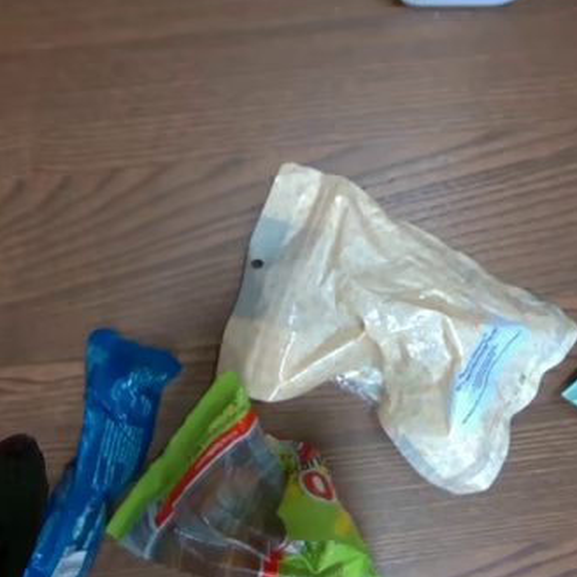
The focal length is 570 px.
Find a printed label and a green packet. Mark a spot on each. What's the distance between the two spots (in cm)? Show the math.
Printed label: at (504, 335), depth ≈ 34.9 cm
Green packet: at (232, 512), depth ≈ 31.2 cm
Gap across the image ≈ 18.5 cm
Depth gap = 34.9 − 31.2 = 3.7 cm
Straight-line distance = √(gap across the image² + depth gap²) = √(18.5² + 3.7²) = 18.9 cm
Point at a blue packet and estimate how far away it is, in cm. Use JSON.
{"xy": [130, 370], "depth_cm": 34.0}
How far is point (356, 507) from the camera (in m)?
0.37
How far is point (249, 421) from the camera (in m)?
0.32
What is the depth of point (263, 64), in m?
0.39
